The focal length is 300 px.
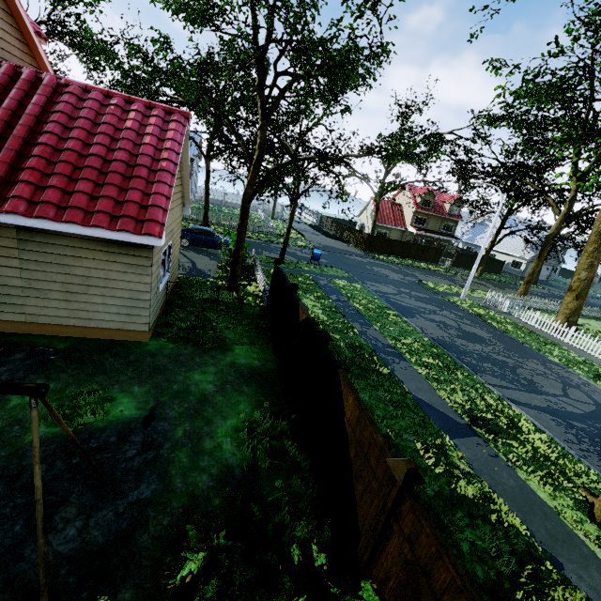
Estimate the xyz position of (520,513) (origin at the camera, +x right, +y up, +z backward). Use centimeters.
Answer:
(459, -443, -627)

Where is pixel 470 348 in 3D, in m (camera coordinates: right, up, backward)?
(8.34, -2.37, -14.71)

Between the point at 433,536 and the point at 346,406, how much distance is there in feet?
6.89

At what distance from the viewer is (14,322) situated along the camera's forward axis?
7.99 m

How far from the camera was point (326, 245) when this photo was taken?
3625cm

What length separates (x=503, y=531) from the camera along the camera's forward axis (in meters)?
5.77

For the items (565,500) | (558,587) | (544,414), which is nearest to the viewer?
(558,587)

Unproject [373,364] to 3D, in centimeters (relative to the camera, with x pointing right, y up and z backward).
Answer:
(262, -231, -1080)

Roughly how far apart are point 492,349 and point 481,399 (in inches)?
246

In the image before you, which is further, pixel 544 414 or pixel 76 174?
pixel 544 414

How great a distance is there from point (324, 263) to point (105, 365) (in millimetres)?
20503

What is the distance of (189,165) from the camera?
11.3 m

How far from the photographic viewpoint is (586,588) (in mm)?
5129

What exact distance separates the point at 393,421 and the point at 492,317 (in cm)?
1659

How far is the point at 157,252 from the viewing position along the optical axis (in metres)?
8.62

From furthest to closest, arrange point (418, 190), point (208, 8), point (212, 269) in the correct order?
point (418, 190) > point (212, 269) > point (208, 8)

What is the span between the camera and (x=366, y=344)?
40.7ft

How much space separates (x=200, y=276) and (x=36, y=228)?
8.23 meters

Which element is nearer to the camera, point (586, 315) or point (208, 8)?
point (208, 8)

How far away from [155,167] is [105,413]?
6.37m

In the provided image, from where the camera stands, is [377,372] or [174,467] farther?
[377,372]

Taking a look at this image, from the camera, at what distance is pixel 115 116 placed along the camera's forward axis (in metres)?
8.53

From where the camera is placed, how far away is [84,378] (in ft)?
23.1
